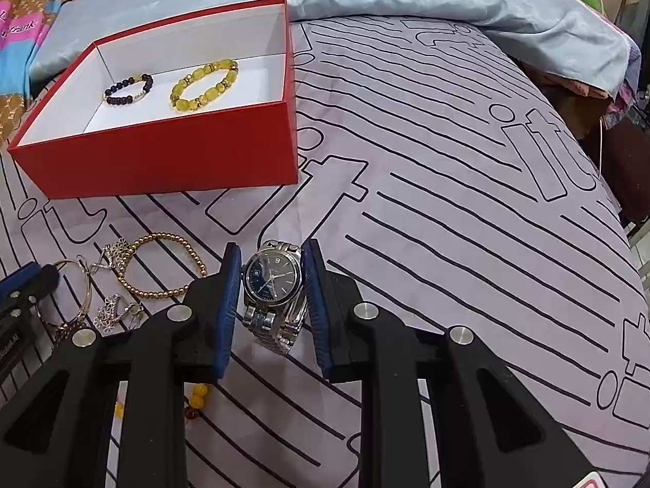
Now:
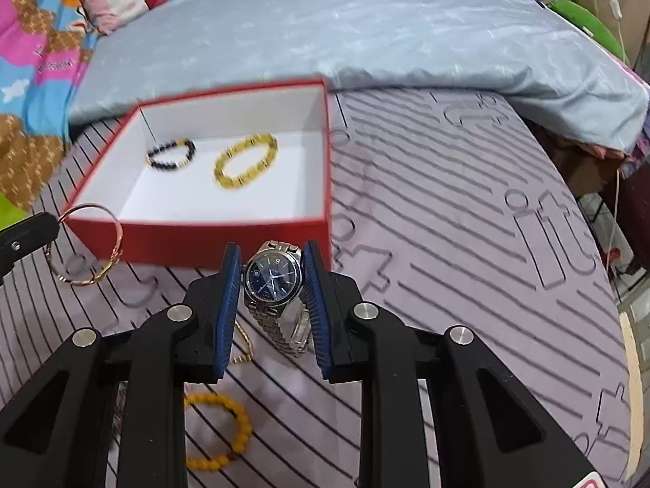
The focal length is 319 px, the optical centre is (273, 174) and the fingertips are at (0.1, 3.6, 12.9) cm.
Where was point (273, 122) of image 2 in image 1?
[233, 49]
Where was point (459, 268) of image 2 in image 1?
[447, 176]
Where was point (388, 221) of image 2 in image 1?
[361, 130]
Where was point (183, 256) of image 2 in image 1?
[135, 176]
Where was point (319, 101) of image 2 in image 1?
[280, 21]
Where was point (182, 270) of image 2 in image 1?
[134, 197]
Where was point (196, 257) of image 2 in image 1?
[146, 174]
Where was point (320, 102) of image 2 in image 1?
[281, 21]
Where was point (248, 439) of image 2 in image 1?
[208, 390]
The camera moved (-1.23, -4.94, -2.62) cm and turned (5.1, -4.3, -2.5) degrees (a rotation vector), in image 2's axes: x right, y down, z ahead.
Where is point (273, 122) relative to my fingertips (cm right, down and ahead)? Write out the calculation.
Same point in image 1: (233, 49)
Lens distortion: too large to triangulate
Depth ≈ 36.2 cm
Right of the camera = (x − centre x) × depth / focal length = (273 − 273) × 36.2 / 319 = 0.0 cm
Down from the camera = (y − centre y) × depth / focal length = (122 − 174) × 36.2 / 319 = -5.9 cm
From the fingertips = (right, down, depth) − fingertips = (0.0, -5.9, 36.2) − (0.1, 3.6, 12.9) = (-0.1, -9.5, 23.3) cm
If I closed now, would that point be between the fingertips? no
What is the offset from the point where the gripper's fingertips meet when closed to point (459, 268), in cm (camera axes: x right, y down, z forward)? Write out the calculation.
Same point in image 1: (447, 176)
Lens distortion: too large to triangulate
Depth ≈ 21.1 cm
Right of the camera ≈ 14.6 cm
Down from the camera ≈ 7.3 cm
From the fingertips = (right, down, depth) − fingertips = (14.6, 7.3, 21.1) − (0.1, 3.6, 12.9) = (14.5, 3.7, 8.2) cm
If I closed now, would that point be between the fingertips? no
